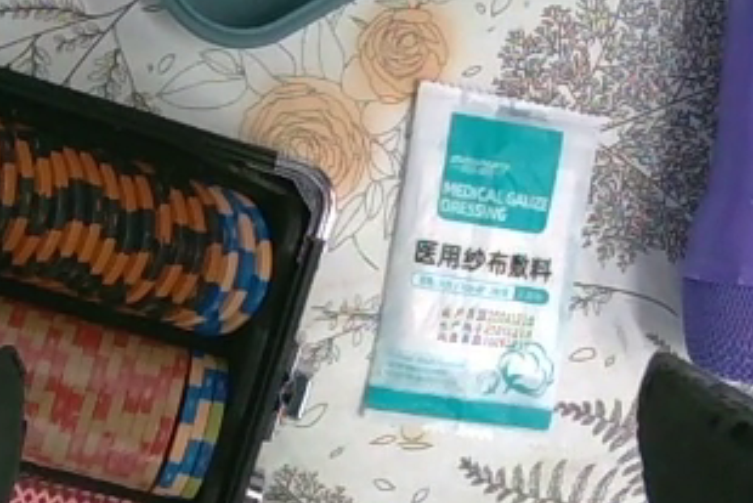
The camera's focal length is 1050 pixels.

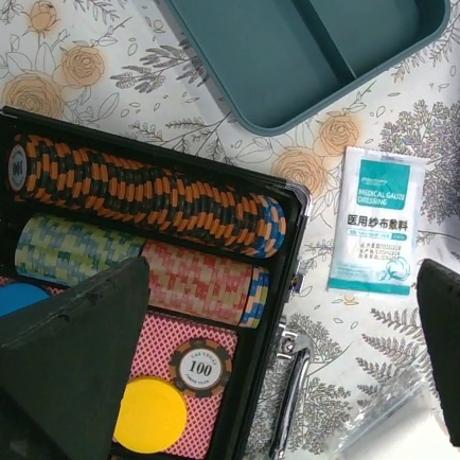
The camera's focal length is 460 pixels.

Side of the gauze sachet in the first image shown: right.
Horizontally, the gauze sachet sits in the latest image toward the right.
